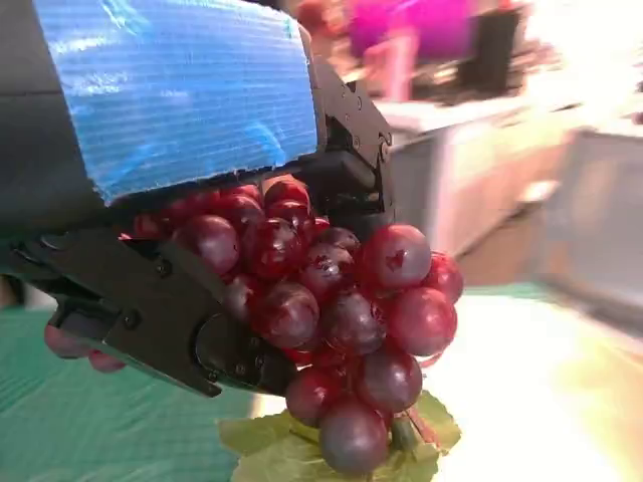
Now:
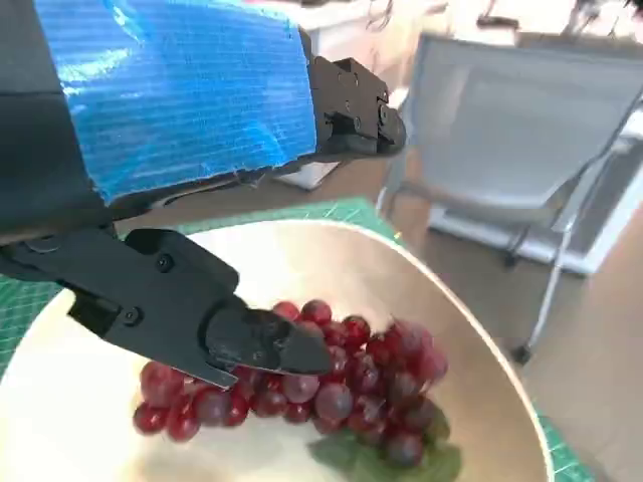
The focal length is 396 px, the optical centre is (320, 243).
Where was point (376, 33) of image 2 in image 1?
[506, 127]
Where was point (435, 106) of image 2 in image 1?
[584, 198]
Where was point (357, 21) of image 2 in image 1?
[489, 117]
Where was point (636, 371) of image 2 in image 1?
out of view
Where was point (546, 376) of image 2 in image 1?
out of view
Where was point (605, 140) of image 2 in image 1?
out of view
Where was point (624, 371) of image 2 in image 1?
out of view
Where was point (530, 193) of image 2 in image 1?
out of view
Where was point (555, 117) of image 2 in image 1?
out of view
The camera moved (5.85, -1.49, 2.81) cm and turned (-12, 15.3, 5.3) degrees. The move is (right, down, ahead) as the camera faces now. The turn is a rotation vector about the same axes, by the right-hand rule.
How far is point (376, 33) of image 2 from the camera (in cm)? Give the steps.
In image 1: (506, 127)
Lens distortion: small
Corrected for the turn = (506, 127) rotated by (12, -15.3, -5.3) degrees = (384, 31)
Disparity in x = 384 − 376 = 8 px, too small to triangulate
Estimated depth ≈ 192.9 cm
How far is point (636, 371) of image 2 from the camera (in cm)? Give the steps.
In image 1: out of view, so can't triangulate
Estimated depth ≈ 112.6 cm
